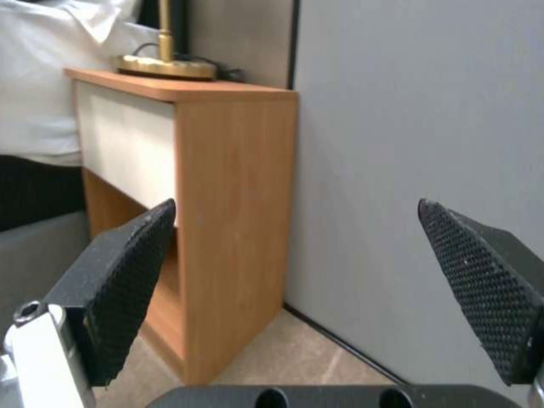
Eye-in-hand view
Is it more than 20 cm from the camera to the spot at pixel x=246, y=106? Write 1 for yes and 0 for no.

1

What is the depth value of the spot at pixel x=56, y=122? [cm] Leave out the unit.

59.6

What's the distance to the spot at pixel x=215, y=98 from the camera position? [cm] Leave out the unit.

43.2

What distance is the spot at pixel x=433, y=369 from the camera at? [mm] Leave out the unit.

555

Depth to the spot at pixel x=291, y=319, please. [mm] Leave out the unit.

732

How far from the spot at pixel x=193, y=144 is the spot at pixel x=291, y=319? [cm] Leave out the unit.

46.5

